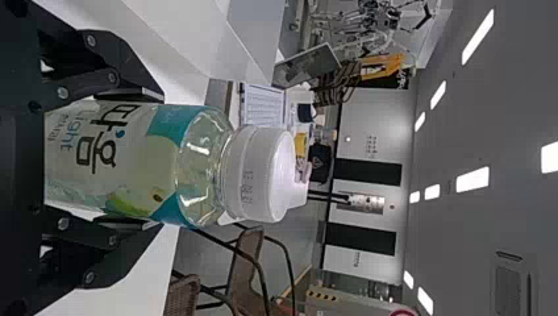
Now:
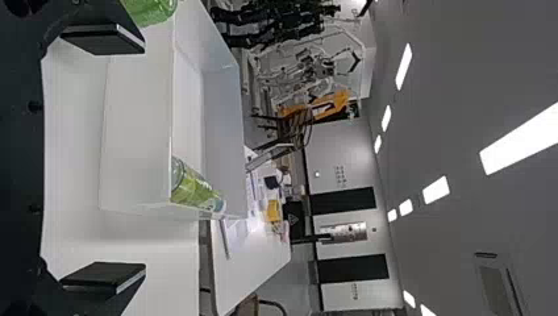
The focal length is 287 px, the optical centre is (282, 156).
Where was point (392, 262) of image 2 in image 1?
[402, 242]
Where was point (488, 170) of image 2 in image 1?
[546, 168]
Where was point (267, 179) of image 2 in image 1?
[301, 107]
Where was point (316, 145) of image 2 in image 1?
[354, 109]
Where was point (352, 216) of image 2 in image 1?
[373, 188]
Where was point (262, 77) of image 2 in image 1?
[317, 16]
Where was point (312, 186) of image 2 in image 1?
[340, 149]
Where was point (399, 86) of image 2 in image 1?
[465, 59]
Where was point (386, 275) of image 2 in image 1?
[392, 253]
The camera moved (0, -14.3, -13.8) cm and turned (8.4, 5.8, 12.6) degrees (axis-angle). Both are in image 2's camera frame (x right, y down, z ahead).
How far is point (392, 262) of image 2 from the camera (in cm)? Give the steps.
In image 1: (402, 242)
Lens distortion: small
Without the rotation = (402, 242) rotated by (-8.4, -5.8, -12.6) degrees = (395, 259)
Parallax in x = 395 − 392 = 3 px, too small to triangulate
Depth by eye ≈ 787.0 cm
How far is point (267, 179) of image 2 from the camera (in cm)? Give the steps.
In image 1: (301, 107)
Lens distortion: small
Without the rotation = (301, 107) rotated by (-8.4, -5.8, -12.6) degrees = (266, 150)
Parallax in y = 150 − 179 = -29 px
Pixels from centre = 150 − 156 = -6 px
Depth = (focal length × move down − pixels from centre × move ahead) / parallax = (287 × (-14.3) − (-6) × (-13.8)) / (-29) = (-4104.1 − 82.8) / (-29) = -4186.9 / (-29) = 144.4 cm
